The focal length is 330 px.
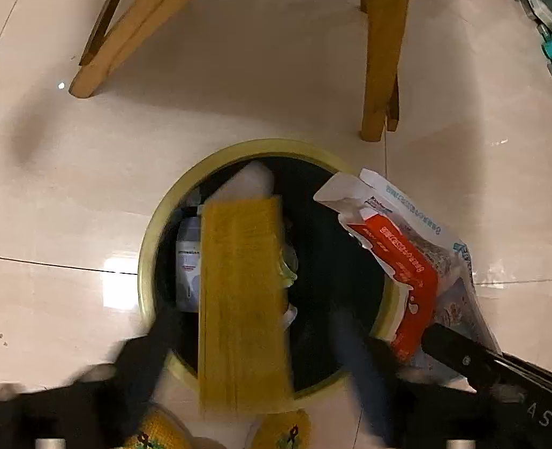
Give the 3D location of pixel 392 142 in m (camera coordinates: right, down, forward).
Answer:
(0.232, -0.162, 0.611)

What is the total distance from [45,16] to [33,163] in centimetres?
30.0

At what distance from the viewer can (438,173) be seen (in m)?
0.647

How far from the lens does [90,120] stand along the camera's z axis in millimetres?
443

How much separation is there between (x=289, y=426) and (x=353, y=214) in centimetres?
45.9

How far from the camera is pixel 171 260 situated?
0.357 metres

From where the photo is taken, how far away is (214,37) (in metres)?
0.512

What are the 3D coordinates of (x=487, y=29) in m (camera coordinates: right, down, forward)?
(0.710, -0.637, 0.779)

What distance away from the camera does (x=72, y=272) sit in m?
0.428

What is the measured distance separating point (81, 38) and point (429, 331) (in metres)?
0.634

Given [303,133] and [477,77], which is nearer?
[303,133]

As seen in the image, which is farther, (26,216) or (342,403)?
(342,403)

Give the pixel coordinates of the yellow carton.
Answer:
(243, 294)

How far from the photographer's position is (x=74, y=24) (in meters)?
0.430

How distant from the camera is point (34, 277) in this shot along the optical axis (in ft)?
1.335

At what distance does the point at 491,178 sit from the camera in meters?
0.710

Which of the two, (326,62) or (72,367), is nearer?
(72,367)

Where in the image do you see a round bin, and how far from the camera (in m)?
[153, 240], 0.234 m

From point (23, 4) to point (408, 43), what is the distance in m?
0.844
